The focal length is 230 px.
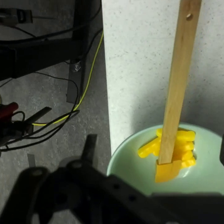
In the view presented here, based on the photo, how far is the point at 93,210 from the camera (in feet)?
0.318

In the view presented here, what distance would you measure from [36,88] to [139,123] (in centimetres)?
99.9

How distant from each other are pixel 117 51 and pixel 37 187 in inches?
10.18

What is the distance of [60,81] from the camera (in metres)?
1.185

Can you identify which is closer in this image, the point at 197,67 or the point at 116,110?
the point at 197,67

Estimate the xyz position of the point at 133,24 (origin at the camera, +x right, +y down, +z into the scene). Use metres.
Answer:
(0.029, -0.118, 0.310)

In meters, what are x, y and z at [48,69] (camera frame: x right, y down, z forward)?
(-0.322, -0.219, 1.171)

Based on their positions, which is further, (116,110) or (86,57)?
(86,57)

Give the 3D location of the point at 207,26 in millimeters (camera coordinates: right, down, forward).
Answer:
(125, -111, 296)

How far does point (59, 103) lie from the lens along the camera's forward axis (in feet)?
4.052

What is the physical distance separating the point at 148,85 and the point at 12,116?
0.362m

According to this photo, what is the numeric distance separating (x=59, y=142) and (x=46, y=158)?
0.499 feet

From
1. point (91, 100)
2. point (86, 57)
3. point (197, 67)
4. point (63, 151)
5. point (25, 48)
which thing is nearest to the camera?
point (197, 67)

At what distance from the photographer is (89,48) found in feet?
3.563

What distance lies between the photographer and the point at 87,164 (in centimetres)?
11.7

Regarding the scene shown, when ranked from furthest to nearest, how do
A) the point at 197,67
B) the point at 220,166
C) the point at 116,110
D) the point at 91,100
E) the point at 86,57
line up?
the point at 91,100, the point at 86,57, the point at 116,110, the point at 197,67, the point at 220,166

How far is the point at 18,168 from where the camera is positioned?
4.949 feet

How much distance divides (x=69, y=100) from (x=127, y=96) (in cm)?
88.7

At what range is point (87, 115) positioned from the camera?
4.161ft

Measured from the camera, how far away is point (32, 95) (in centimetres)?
125.0

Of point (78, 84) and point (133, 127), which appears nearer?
point (133, 127)

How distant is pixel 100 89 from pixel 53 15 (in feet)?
1.402

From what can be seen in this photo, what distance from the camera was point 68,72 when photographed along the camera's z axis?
3.791ft
